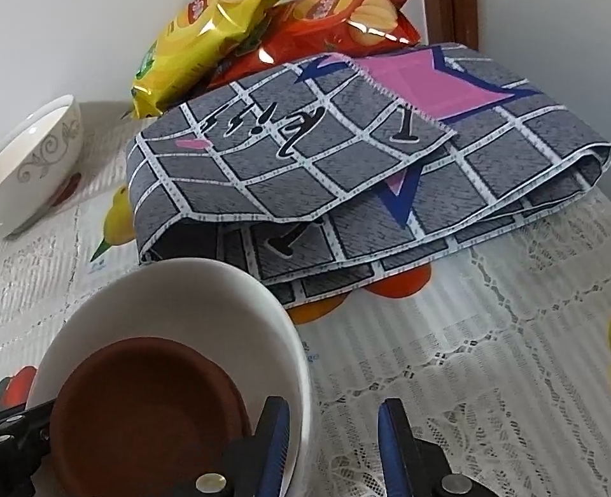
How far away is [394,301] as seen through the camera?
0.579ft

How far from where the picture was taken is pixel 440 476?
72 mm

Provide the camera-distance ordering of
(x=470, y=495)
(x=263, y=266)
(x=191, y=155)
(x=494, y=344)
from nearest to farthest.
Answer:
(x=470, y=495) → (x=494, y=344) → (x=263, y=266) → (x=191, y=155)

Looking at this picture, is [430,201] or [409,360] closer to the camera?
[409,360]

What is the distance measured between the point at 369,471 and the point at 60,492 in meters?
0.12

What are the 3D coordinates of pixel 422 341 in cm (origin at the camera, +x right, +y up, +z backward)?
(5.0, -3.9, -16.1)

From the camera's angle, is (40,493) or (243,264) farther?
(243,264)

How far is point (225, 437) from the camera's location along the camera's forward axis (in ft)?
0.39

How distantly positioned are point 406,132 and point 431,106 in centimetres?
2.7

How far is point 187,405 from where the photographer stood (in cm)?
12.7

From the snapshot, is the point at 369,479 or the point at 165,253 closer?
the point at 369,479

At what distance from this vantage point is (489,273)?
0.573 feet

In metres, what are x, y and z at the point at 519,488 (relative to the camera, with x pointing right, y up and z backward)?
(0.080, -0.088, -0.111)

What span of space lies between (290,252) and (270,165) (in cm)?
5.9

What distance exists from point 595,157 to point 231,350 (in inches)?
7.56

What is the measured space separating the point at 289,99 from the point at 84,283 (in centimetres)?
18.5

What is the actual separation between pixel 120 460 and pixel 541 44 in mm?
480

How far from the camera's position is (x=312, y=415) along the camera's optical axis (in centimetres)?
9.7

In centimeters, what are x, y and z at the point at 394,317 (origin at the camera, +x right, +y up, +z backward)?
(4.0, -3.1, -17.2)

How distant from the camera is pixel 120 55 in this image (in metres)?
0.39

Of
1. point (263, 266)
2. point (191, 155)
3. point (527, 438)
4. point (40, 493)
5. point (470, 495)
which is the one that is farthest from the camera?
point (191, 155)

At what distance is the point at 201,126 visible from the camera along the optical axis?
0.25 metres

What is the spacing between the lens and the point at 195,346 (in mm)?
146
